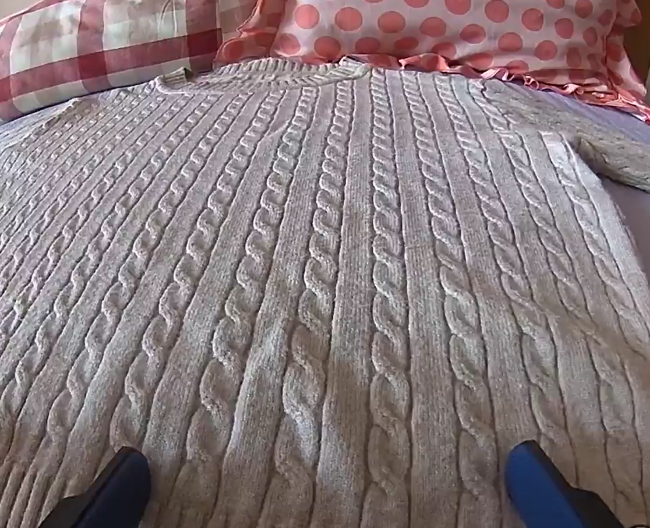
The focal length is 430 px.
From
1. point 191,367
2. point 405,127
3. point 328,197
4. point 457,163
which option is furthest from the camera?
point 405,127

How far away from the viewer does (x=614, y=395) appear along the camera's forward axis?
0.111 metres

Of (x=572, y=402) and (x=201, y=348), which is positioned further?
(x=201, y=348)

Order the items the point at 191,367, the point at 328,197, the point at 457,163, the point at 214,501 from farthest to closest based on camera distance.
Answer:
the point at 457,163
the point at 328,197
the point at 191,367
the point at 214,501

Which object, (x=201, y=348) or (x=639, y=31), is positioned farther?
(x=639, y=31)

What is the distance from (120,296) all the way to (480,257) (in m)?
0.146

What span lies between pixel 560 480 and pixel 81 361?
0.151 m

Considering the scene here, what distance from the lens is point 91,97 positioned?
398 mm

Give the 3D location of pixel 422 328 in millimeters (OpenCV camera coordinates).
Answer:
(33, 21, 140)

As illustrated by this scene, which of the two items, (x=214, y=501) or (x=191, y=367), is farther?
(x=191, y=367)

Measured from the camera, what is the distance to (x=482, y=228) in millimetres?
183

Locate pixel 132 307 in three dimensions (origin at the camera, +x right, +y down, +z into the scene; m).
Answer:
(-0.074, 0.015, 0.153)

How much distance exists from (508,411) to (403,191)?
0.125 m

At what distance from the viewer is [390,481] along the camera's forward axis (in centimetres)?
10.0

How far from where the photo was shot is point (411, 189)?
0.210 metres

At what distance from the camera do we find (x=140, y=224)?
0.196m

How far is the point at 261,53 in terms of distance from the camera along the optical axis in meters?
0.430

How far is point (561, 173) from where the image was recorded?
0.217 m

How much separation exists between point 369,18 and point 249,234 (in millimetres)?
322

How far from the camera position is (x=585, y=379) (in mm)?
117

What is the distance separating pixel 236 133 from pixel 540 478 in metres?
0.261

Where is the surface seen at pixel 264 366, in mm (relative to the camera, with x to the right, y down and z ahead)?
(-19, 31, 130)

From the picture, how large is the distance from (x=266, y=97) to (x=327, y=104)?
56 millimetres
